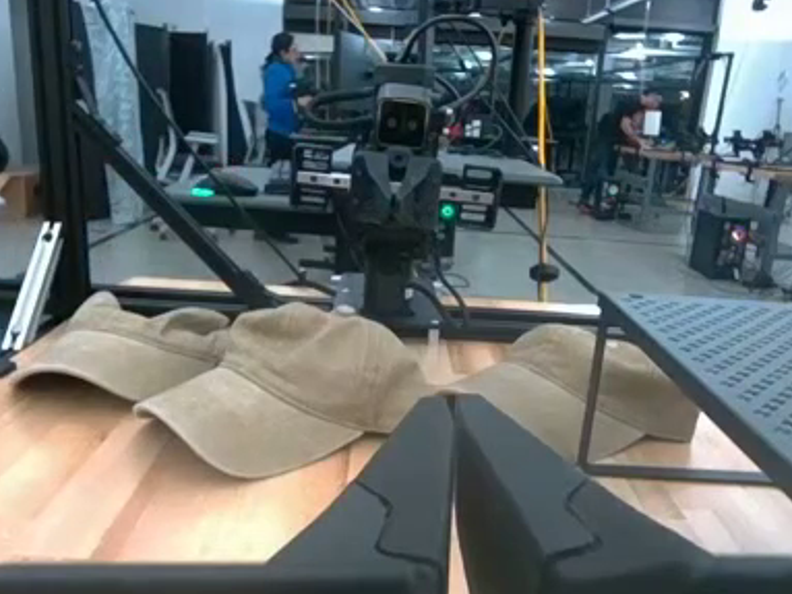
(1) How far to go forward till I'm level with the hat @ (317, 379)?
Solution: Approximately 38.6 cm.
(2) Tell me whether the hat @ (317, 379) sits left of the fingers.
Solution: Yes.
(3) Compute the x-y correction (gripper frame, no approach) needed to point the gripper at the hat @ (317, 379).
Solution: 7.4 cm to the left, then 18.7 cm down.
